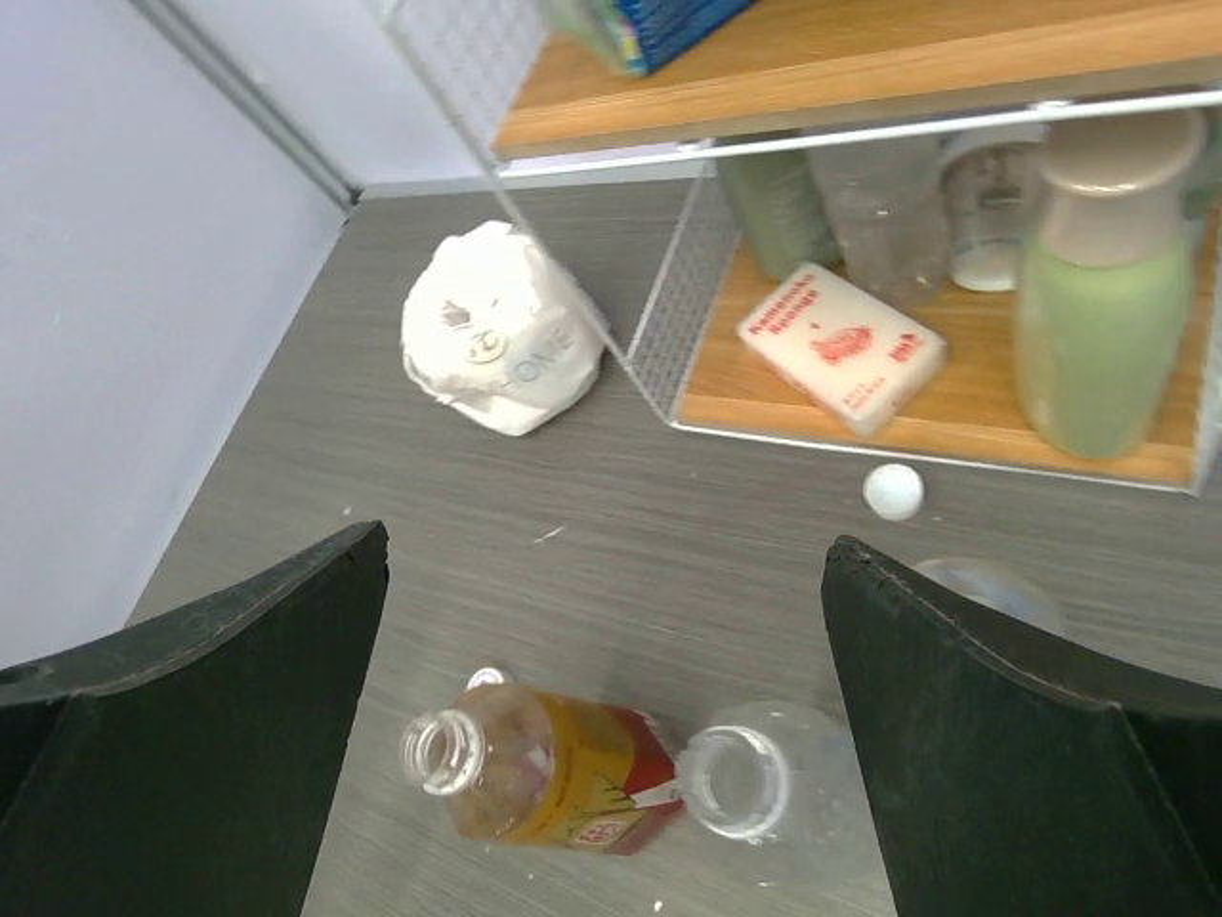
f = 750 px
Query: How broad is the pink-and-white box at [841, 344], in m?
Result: roughly 0.07 m
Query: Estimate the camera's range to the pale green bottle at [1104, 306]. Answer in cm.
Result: roughly 29 cm
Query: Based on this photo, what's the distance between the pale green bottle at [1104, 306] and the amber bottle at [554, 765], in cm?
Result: roughly 29 cm
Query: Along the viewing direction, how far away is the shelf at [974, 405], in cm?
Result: roughly 42 cm
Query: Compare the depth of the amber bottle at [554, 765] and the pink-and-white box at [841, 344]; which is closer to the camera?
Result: the amber bottle
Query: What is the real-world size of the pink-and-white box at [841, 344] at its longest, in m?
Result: roughly 0.11 m
